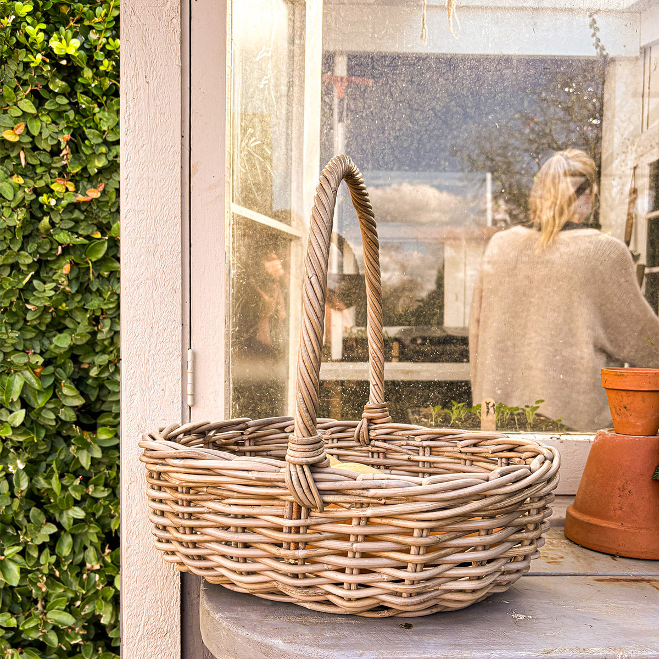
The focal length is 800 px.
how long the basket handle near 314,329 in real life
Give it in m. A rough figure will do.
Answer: Approx. 0.36 meters.
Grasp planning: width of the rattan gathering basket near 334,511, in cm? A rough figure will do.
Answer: Approx. 44 centimeters.
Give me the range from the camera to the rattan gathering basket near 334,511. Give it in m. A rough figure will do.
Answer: Approx. 0.78 meters.
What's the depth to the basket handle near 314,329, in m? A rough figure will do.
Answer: Approx. 0.80 meters.
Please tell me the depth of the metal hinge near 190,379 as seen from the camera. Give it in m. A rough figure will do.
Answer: Approx. 1.12 meters.
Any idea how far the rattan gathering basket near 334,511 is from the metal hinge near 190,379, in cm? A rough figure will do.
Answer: Approx. 41 centimeters.
